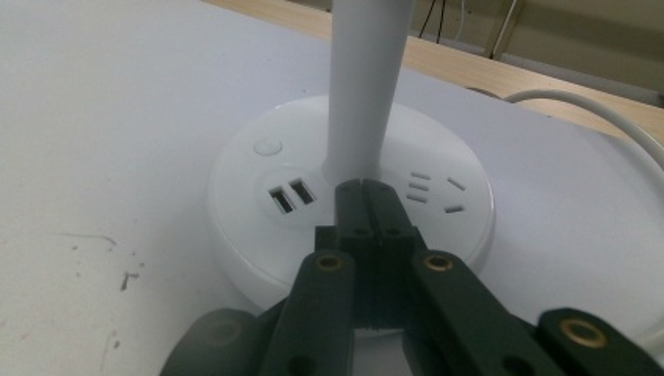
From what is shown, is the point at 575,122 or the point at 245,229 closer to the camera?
the point at 245,229

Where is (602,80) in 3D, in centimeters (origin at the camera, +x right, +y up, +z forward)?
(94.3, 37.2, 117.7)

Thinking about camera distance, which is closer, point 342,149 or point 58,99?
point 342,149

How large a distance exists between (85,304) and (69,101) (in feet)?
0.497

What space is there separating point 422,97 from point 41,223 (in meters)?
0.222

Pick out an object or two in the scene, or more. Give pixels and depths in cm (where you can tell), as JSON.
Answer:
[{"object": "stem", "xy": [368, 77], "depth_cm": 9.9}, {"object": "white cable", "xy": [600, 112]}, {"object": "round button", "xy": [267, 146], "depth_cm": 14.7}]

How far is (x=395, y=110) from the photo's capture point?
0.168 meters

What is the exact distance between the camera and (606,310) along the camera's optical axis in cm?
13.4

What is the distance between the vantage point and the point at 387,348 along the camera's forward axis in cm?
11.5

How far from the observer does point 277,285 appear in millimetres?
105

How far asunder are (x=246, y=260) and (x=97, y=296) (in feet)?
0.220

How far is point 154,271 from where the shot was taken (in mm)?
136

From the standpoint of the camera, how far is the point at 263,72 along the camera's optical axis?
0.808ft

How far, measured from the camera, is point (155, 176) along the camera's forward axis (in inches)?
6.80

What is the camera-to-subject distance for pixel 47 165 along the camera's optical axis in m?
0.175

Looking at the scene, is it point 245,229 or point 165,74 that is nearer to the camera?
point 245,229

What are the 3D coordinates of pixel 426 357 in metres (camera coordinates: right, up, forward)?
(0.018, -0.032, 0.064)

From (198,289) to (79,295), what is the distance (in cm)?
4.4
